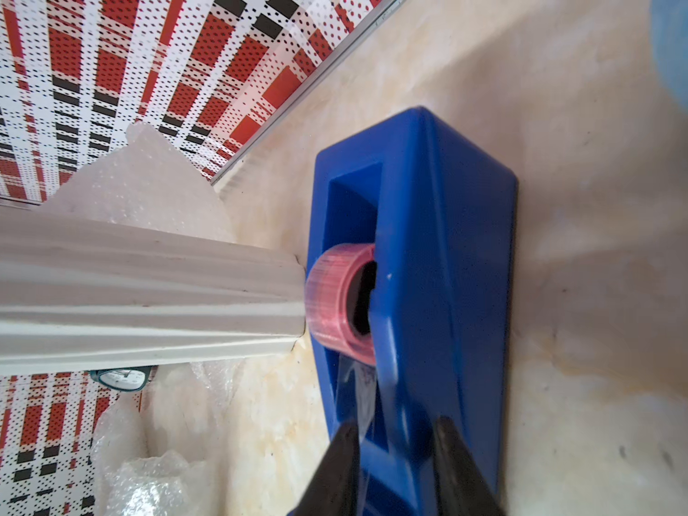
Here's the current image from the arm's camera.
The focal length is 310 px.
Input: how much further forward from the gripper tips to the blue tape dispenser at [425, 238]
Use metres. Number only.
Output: 0.024
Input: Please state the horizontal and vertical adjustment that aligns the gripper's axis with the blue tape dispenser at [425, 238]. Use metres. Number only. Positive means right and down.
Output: [0.010, -0.055]
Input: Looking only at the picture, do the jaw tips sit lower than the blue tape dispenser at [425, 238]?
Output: Yes.
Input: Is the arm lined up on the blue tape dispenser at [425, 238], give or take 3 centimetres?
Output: No.
